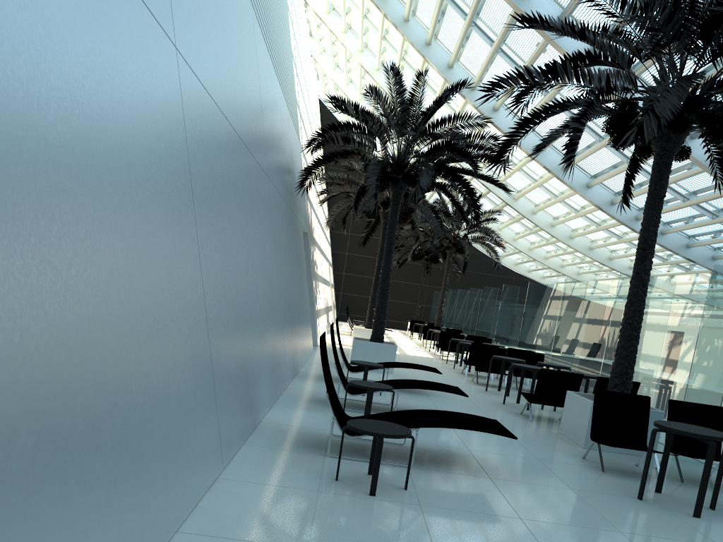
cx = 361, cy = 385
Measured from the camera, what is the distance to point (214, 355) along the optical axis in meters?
5.08

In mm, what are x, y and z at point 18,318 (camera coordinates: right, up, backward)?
(-1212, 236, -2172)

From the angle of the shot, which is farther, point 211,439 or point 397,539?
point 211,439

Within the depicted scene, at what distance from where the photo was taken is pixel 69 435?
2.48 meters

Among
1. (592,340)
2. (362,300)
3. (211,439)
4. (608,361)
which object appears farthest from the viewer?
(362,300)

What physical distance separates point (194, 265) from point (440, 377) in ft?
34.4

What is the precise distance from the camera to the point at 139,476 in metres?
3.21

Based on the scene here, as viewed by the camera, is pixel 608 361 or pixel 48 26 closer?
pixel 48 26

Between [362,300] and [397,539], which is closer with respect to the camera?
[397,539]

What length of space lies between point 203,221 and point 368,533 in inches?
113

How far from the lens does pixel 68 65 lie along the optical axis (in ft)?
8.99

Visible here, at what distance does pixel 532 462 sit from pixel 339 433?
2.22m

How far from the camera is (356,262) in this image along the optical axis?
38299mm

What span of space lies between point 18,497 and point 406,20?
20.5m

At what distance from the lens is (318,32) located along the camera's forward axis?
91.9 feet

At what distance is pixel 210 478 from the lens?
4.63 metres

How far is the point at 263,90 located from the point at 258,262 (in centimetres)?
377

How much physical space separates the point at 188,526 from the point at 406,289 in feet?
117

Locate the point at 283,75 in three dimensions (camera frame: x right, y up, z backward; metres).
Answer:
(-1.74, 6.94, -13.77)

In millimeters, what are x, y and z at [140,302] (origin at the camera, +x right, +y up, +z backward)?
(-1230, 462, -3420)

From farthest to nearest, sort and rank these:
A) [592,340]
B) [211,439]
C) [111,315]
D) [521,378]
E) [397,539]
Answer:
[592,340], [521,378], [211,439], [397,539], [111,315]

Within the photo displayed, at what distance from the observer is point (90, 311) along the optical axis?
2766 millimetres

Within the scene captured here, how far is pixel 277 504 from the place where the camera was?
14.7ft
